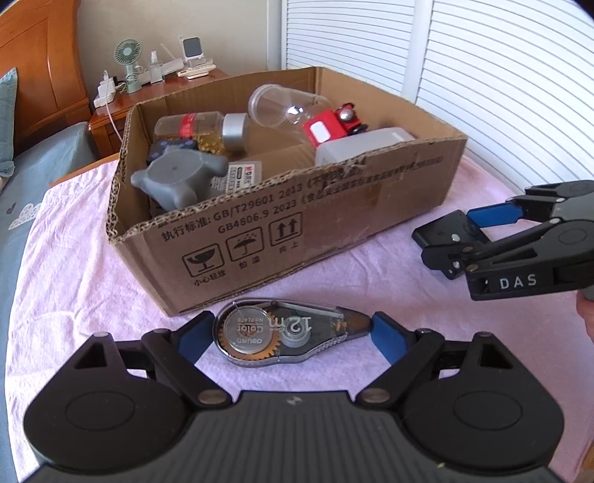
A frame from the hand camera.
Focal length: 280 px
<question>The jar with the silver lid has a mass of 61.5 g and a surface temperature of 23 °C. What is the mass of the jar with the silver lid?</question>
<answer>The jar with the silver lid has a mass of 61.5 g.</answer>
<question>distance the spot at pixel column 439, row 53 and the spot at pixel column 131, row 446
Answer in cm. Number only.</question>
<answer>67.0</answer>
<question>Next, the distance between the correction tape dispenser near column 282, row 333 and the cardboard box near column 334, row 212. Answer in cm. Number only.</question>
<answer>7.4</answer>
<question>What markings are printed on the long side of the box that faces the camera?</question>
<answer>Dark text and three square symbols</answer>
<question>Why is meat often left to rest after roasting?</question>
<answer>Resting lets the meat hold on to more of its juices when it is cut.</answer>
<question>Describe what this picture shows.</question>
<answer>A gripper holds a correction tape dispenser over a pink cloth, in front of an open cardboard box of small items, while a second gripper on the right holds a small black object.</answer>
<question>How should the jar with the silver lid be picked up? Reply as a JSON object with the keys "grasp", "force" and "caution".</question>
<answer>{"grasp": "around the clear body of the jar", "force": "gentle but firm", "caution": "avoid knocking the other items in the box"}</answer>
